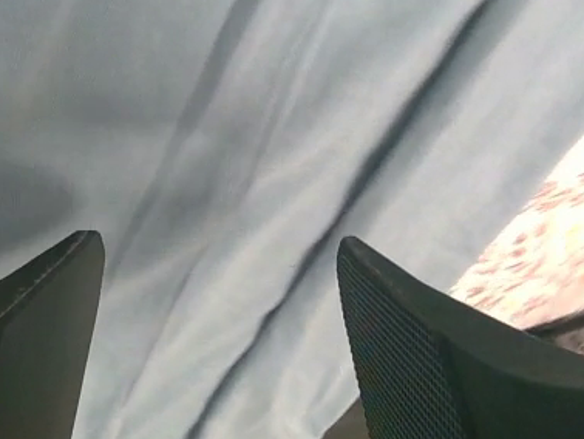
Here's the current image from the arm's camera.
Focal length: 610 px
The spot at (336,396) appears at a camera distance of 33.4 centimetres.
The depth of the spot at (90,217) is 16.2 centimetres.
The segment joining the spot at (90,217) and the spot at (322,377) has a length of 17.9 centimetres.
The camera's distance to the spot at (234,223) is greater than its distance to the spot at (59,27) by 7.6 centimetres.
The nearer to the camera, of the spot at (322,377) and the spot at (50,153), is the spot at (50,153).
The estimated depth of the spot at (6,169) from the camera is 13.7 centimetres.
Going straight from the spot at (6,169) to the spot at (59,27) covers 3.9 centimetres.
